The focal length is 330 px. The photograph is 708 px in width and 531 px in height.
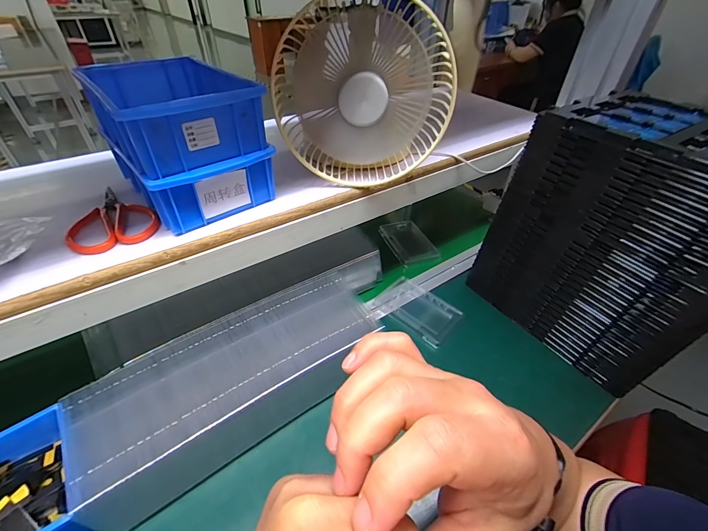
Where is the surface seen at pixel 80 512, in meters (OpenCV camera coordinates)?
(-0.232, 0.209, 0.281)

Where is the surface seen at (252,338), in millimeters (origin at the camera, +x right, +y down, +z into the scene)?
(-126, 91, 415)

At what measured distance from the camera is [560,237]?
1.487 ft

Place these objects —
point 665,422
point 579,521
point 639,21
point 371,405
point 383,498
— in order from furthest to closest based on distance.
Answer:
point 665,422 > point 639,21 > point 579,521 > point 371,405 > point 383,498

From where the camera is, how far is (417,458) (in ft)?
0.372

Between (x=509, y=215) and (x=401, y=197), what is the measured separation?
170 mm

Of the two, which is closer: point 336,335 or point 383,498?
point 383,498

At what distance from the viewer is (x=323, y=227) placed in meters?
0.423

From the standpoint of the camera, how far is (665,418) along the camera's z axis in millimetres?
666

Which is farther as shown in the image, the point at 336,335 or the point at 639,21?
the point at 639,21

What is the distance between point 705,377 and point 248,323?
5.575 ft

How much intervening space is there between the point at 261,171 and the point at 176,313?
22.9 centimetres

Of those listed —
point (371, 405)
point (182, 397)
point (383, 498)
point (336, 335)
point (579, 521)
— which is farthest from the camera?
point (336, 335)

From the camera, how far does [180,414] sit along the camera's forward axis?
33.9 centimetres

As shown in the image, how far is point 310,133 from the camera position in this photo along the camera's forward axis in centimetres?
41.1

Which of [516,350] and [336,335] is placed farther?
[516,350]

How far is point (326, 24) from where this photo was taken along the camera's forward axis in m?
0.356

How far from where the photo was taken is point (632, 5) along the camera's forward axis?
1.535 feet

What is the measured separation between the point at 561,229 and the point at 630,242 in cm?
8.0

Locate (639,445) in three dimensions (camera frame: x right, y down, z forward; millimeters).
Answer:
(603, 380, 702)

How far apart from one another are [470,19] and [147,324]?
3.751ft

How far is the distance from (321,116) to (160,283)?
10.39 inches

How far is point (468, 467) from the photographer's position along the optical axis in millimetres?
113
